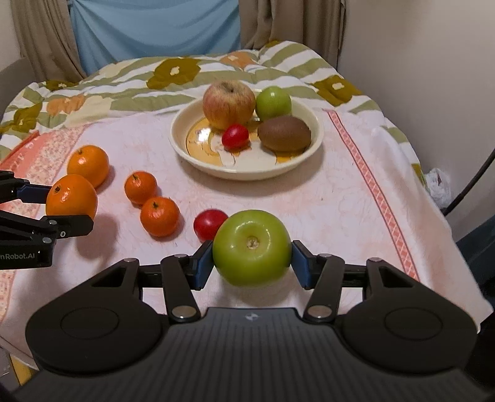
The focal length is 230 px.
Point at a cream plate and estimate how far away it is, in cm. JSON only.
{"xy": [316, 139], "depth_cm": 26.5}
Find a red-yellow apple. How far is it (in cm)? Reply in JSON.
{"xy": [228, 104], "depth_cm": 27.2}
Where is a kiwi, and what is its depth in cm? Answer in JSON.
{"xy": [284, 133], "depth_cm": 26.4}
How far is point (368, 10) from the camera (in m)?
0.79
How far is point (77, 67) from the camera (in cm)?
107.0
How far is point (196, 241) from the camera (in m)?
0.21
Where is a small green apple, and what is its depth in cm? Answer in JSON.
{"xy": [273, 104], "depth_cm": 29.8}
